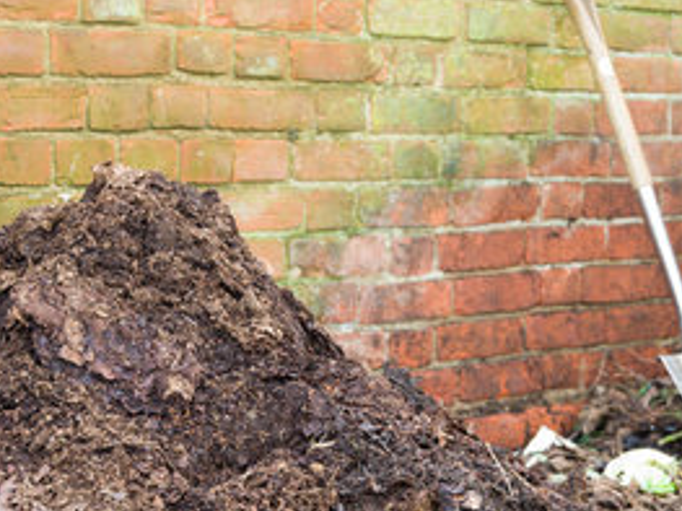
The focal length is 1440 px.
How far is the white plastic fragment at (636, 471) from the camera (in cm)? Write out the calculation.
Endpoints: (605, 464), (677, 482)
Physical size ≈ 18.6 cm
Apparent size = √((677 - 605)² + (482 - 464)²) = 74 px
Depth = focal length · physical size / apparent size = 1440 · 18.6 / 74 = 361.9 cm
